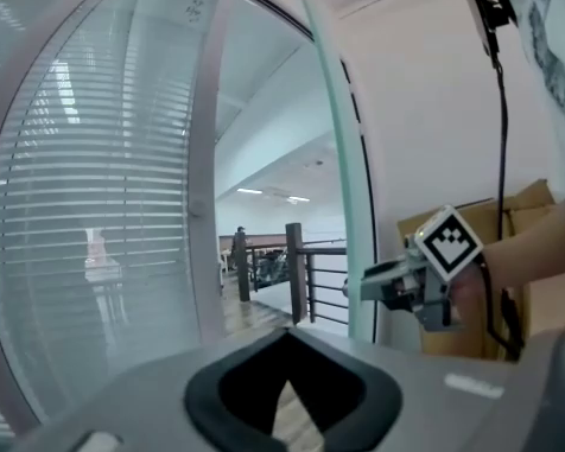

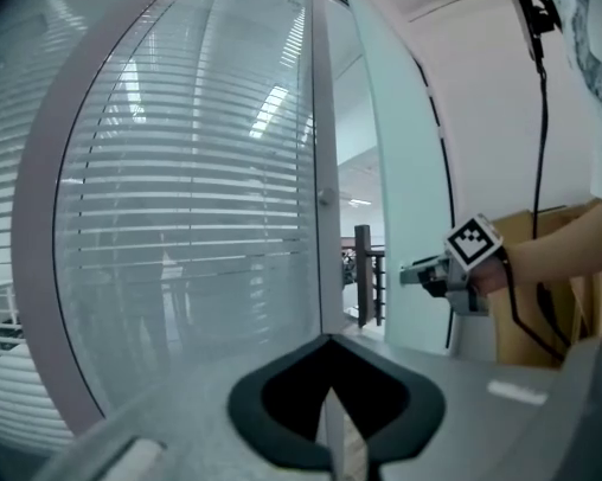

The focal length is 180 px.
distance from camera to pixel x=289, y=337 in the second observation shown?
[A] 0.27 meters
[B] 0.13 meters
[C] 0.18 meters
A

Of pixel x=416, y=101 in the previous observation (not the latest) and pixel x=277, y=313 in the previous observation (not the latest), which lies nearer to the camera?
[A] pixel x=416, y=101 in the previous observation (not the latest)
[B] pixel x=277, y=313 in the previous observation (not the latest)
A

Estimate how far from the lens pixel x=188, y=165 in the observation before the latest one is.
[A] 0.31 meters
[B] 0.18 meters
A

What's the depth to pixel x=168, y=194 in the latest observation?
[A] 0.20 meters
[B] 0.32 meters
A

